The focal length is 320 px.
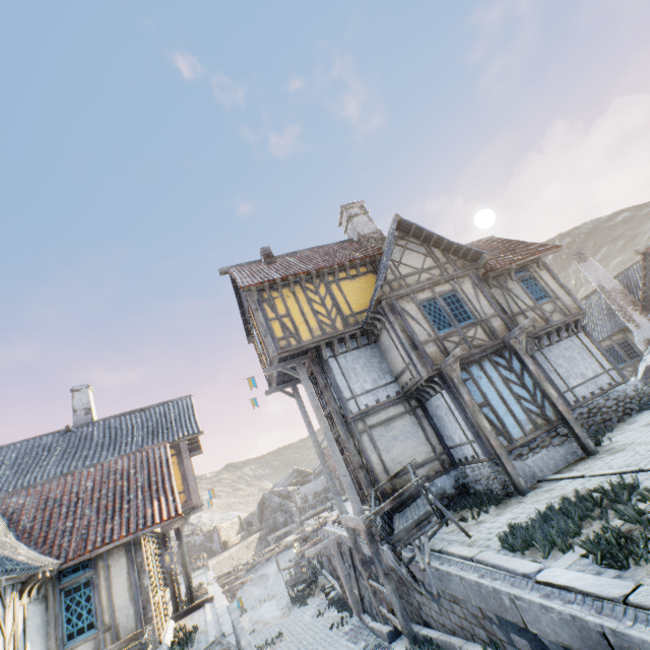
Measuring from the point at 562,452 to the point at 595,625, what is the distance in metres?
7.74

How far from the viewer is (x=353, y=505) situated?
1061 centimetres

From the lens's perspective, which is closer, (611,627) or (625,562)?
(611,627)

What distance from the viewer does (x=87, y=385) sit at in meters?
18.6

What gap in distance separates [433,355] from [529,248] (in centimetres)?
874

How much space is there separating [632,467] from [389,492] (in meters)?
6.36

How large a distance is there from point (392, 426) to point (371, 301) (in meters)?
4.63

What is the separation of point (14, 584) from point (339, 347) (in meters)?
10.8

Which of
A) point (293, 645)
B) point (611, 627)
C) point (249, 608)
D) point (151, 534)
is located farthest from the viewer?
point (249, 608)

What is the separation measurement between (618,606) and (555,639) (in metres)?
1.07

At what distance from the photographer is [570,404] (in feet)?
40.1

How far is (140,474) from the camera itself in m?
11.9

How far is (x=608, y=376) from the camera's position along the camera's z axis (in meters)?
12.9

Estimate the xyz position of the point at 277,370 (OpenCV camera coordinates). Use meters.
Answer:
(-1.83, 1.75, 12.59)

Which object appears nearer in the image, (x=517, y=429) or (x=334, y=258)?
(x=517, y=429)

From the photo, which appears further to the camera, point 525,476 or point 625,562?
point 525,476

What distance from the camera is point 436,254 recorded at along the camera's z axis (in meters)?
12.9

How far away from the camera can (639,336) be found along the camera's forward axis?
59.0ft

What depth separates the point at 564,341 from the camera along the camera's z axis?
13508 millimetres

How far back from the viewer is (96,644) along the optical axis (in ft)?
28.3

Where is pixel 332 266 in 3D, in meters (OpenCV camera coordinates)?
(0.33, -2.49, 13.88)

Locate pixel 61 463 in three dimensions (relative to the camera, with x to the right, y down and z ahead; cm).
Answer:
(-1208, 635, 1489)

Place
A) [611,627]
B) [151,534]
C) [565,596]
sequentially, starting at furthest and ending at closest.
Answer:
[151,534] → [565,596] → [611,627]
